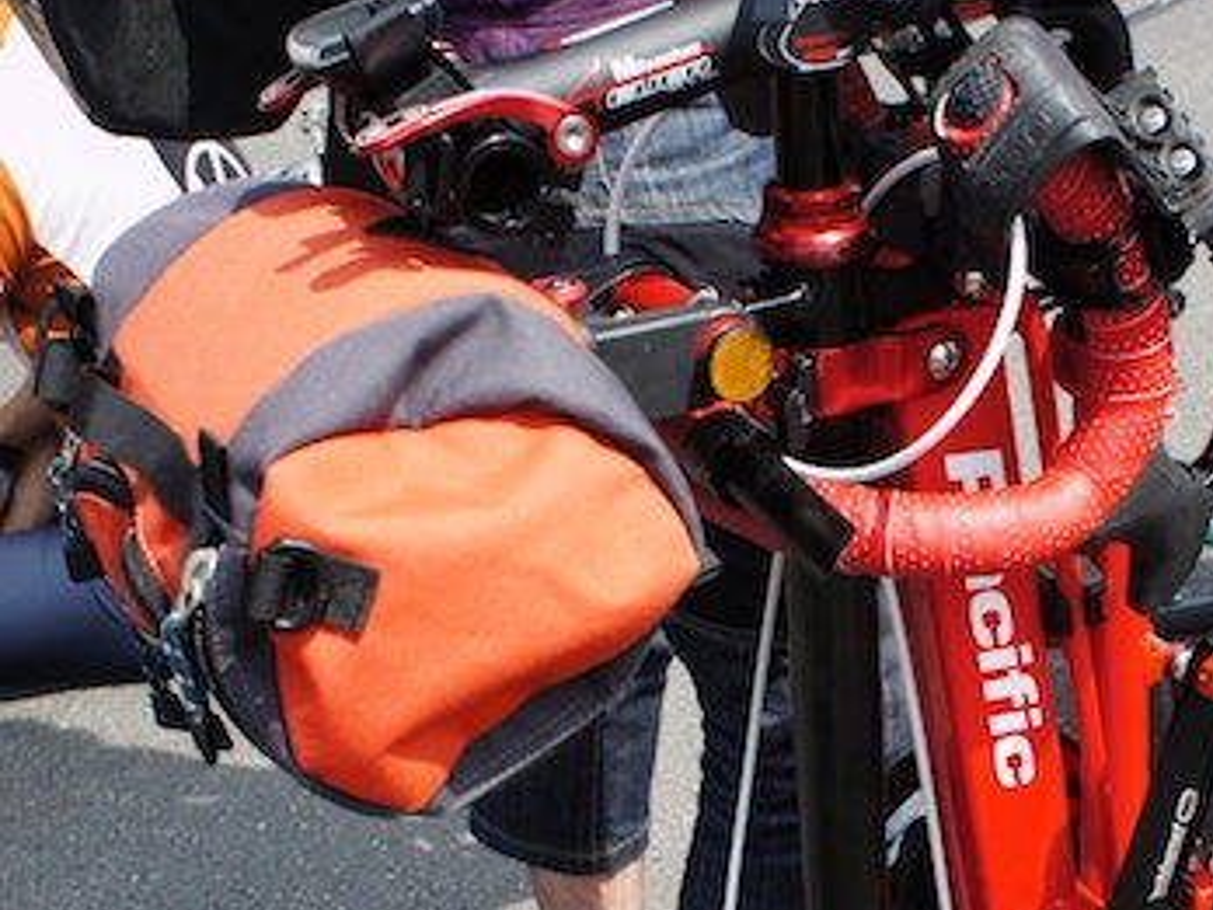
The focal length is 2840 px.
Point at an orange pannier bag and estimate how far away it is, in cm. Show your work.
Location: (360, 493)
Endpoints: (102, 263), (597, 709)
Apparent size = √((597 − 102)² + (709 − 263)²) = 666 px
Actual size ≈ 29.4 cm
Distance = focal length × actual size / apparent size = 2840 × 29.4 / 666 = 125.4 cm
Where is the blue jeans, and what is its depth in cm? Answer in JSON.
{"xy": [716, 660], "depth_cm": 176.9}
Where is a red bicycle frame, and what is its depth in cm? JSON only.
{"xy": [946, 545], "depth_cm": 134.6}
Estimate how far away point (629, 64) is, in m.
1.285
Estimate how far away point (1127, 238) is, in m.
1.333
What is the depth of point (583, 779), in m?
2.014
